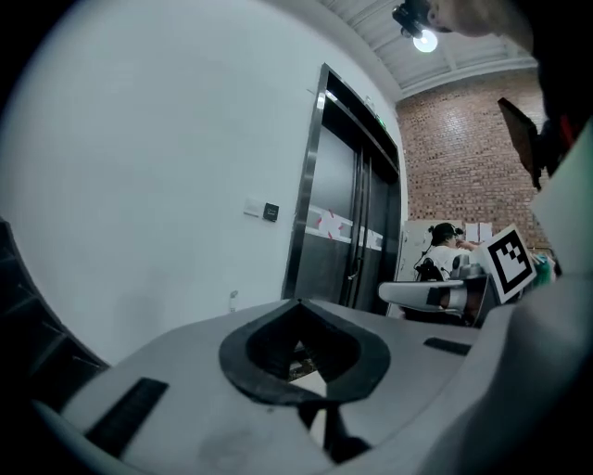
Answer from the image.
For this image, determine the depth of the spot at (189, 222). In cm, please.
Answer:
54.3
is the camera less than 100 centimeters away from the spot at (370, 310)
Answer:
No
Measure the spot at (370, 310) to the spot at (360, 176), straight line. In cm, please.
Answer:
206.3
